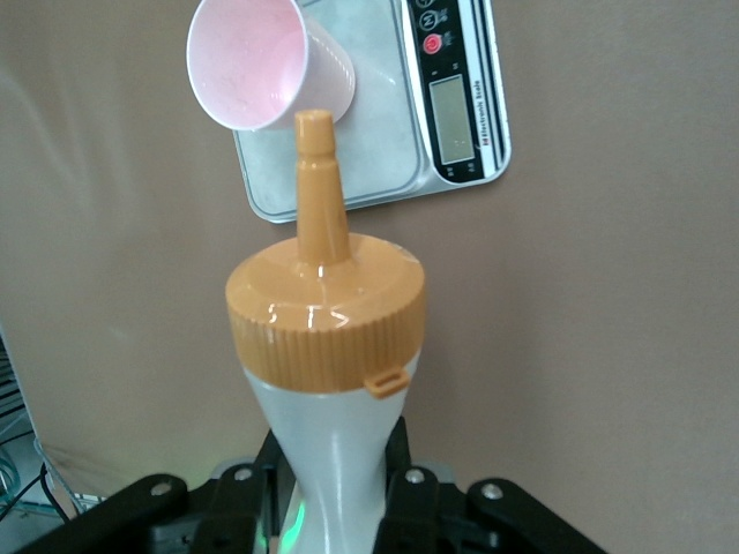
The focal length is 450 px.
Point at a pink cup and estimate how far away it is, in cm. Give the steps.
Position in the image: (266, 64)
Edge pixels: (187, 65), (351, 65)
Apparent size = 351 - 187 = 164 px
Real size ≈ 9.7 cm
Depth = focal length · real size / apparent size = 450 · 9.7 / 164 = 26.6 cm
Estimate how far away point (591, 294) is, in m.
0.307
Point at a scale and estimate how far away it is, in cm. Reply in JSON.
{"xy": [422, 132], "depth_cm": 30.4}
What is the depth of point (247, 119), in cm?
25.8
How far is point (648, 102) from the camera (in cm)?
27.1
